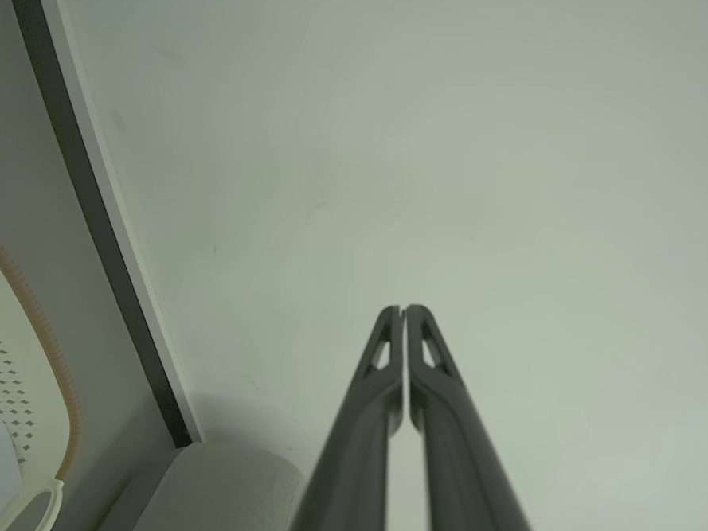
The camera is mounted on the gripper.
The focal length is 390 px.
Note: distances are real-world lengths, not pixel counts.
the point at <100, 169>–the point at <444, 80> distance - 514 millimeters.
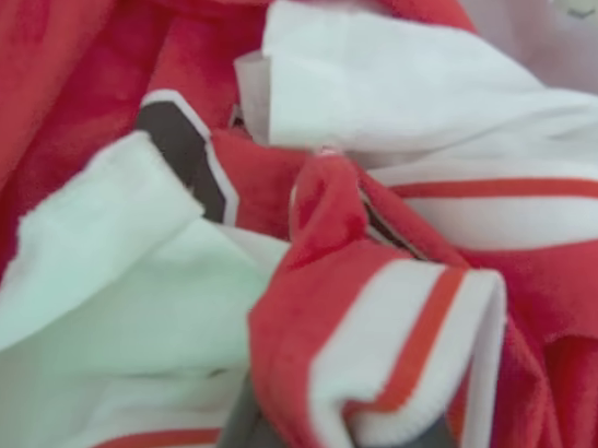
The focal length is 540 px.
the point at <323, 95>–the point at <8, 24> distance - 74 millimeters.
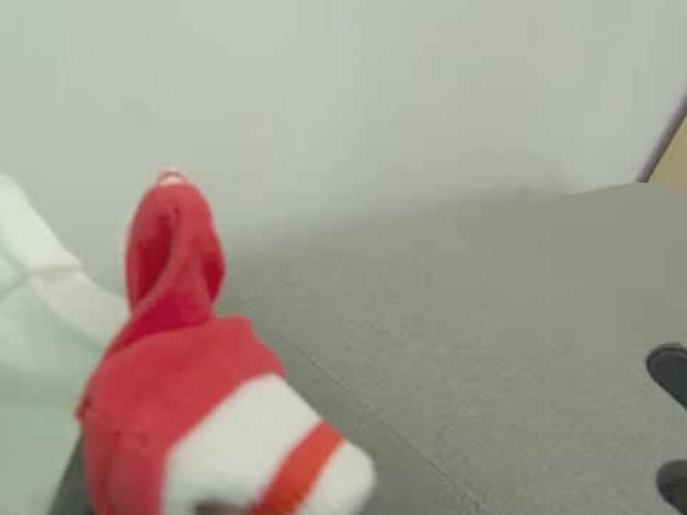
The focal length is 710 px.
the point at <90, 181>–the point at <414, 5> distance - 447 millimeters.
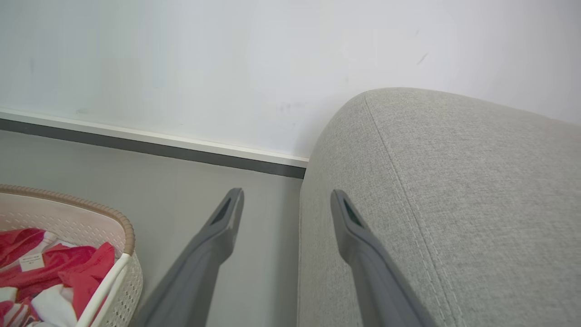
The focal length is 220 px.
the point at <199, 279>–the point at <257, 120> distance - 475 millimeters.
